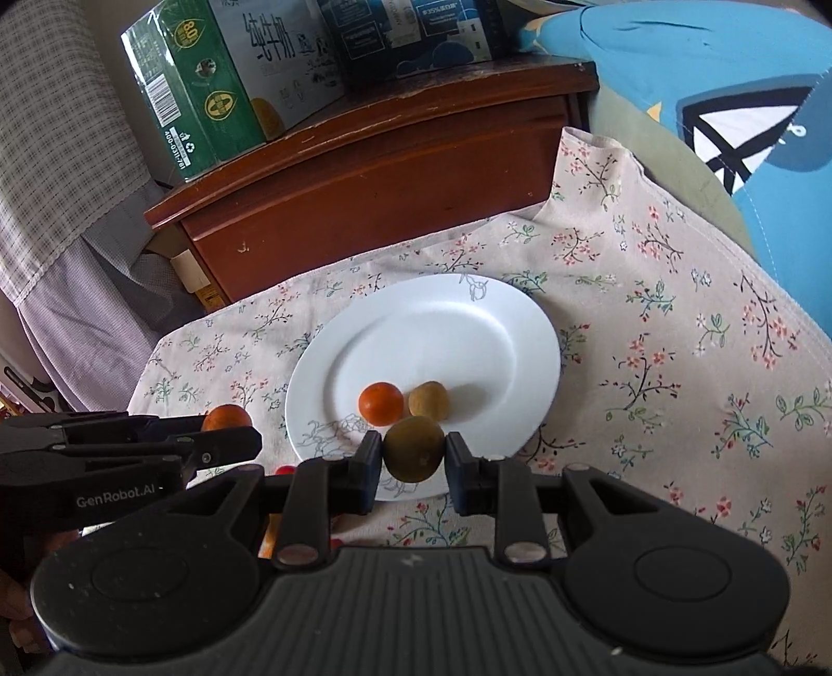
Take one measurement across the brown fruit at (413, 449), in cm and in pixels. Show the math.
True size: about 2.5 cm
Endpoints: (413, 416), (413, 482)
Size in pixels = 482 - 416 = 66 px
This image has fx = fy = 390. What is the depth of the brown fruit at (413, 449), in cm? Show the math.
Depth = focal length * true size / size in pixels = 390 * 2.5 / 66 = 14.8 cm
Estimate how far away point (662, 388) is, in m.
0.214
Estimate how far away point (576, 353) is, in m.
0.256
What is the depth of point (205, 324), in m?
0.442
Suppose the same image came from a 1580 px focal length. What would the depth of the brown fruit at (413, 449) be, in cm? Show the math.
Depth = focal length * true size / size in pixels = 1580 * 2.5 / 66 = 59.8 cm
